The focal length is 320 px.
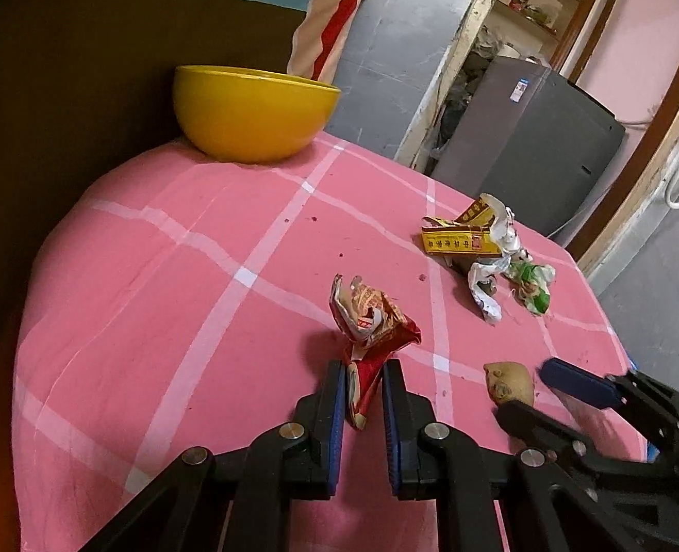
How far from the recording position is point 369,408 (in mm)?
117

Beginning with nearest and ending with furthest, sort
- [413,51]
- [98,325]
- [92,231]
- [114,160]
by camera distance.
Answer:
[98,325]
[92,231]
[114,160]
[413,51]

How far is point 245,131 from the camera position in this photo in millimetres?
189

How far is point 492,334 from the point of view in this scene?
0.183 m

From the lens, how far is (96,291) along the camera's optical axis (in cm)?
10.2

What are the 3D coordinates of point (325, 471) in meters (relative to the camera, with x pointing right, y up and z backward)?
(-0.004, -0.048, -0.067)

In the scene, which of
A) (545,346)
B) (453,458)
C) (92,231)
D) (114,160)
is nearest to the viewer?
(453,458)

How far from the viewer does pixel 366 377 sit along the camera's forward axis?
0.116 m

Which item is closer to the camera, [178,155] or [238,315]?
[238,315]

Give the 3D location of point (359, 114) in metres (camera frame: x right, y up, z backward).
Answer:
(0.039, 0.362, -0.642)

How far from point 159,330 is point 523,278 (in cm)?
25.1

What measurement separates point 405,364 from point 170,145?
0.226 m

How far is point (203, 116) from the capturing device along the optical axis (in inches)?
7.02

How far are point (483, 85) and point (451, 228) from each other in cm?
137.7

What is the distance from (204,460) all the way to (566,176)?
4.469 ft

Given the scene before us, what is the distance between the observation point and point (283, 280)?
15.3 centimetres

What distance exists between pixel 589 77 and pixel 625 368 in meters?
1.810

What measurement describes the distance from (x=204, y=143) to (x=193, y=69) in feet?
0.185

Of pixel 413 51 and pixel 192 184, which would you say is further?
pixel 413 51

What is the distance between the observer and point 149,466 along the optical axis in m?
0.075

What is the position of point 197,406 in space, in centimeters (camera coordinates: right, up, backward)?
(-5.1, -4.5, -9.7)

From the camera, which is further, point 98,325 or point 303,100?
point 303,100

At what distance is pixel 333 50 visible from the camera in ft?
1.350
